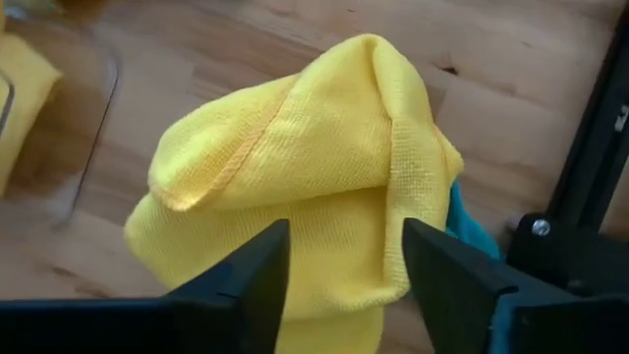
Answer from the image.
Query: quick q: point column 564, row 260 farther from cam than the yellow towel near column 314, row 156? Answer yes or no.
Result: yes
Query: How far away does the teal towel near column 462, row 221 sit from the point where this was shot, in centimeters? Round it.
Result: 20 cm
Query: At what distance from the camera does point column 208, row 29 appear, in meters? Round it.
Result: 0.22 m
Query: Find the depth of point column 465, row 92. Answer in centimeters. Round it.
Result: 21 cm
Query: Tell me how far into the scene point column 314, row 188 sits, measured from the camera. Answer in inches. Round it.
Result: 6 in
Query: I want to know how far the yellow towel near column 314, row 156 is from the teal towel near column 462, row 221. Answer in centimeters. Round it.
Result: 12 cm
